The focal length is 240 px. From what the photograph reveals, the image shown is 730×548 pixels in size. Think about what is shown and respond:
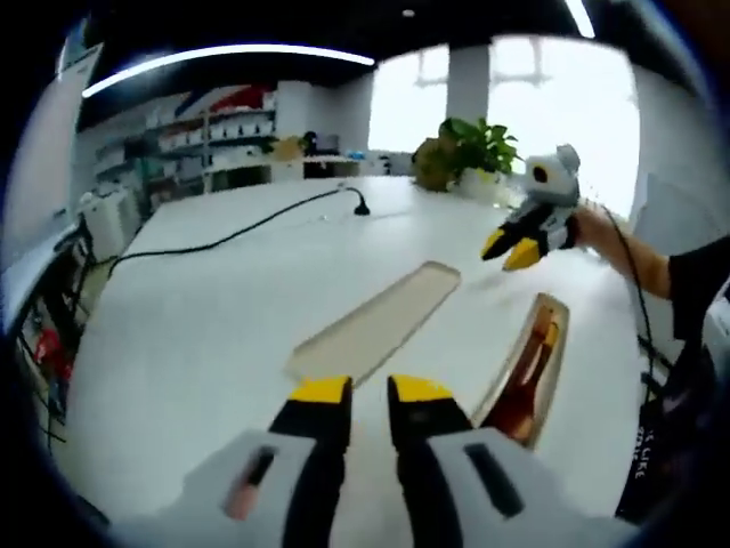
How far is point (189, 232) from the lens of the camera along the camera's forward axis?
38.2cm

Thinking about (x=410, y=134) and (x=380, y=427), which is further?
(x=410, y=134)

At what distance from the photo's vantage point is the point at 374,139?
368.7 cm

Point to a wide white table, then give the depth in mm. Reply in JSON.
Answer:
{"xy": [205, 331], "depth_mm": 176}

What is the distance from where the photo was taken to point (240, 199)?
62.9 centimetres

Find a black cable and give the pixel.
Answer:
(229, 235)

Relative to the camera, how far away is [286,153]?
248.4 centimetres

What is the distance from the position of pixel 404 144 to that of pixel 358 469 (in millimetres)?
3753

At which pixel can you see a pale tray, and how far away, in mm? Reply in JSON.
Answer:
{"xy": [378, 324], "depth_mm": 214}

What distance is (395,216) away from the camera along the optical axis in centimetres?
53.5

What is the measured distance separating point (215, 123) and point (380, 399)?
4996 mm

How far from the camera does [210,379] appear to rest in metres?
0.135

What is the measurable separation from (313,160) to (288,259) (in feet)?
9.198

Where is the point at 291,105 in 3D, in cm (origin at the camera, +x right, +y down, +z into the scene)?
(-161.6, -333.2, 378.4)

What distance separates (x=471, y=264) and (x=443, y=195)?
2.010ft

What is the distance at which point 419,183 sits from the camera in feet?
3.402

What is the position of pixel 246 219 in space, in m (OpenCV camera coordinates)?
(-0.267, -0.110, 0.456)

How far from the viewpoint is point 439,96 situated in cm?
247.3

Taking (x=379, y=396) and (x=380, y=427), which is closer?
(x=380, y=427)

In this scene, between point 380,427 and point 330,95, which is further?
point 330,95

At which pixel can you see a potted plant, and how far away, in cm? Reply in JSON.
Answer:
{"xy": [469, 152], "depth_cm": 83.5}
